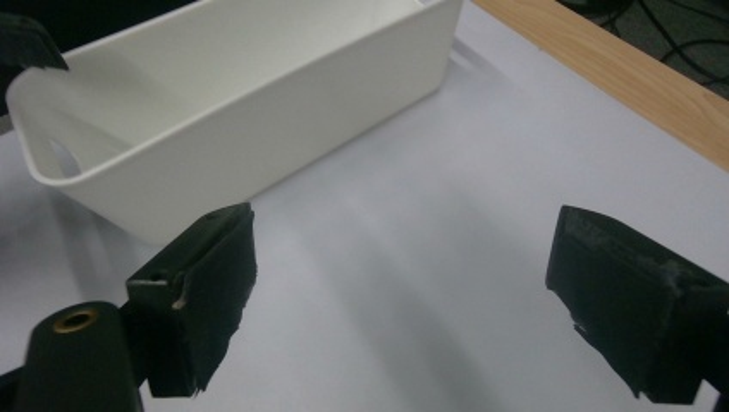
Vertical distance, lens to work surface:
23 centimetres.
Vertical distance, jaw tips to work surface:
13 centimetres.
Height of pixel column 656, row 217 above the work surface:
0 centimetres.
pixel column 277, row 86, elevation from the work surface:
9 centimetres.
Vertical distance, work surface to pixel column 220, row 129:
8 centimetres.
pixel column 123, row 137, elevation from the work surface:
3 centimetres.
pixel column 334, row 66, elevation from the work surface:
8 centimetres.
